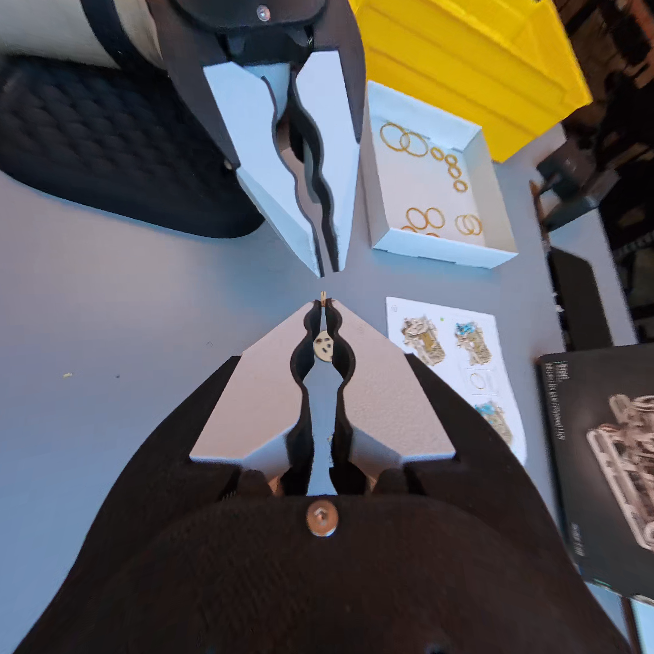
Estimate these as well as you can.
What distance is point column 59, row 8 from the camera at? 0.166 m
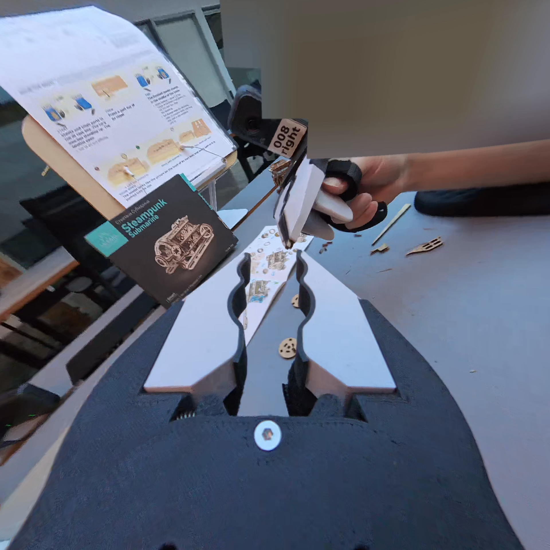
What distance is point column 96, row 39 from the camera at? 0.435 m
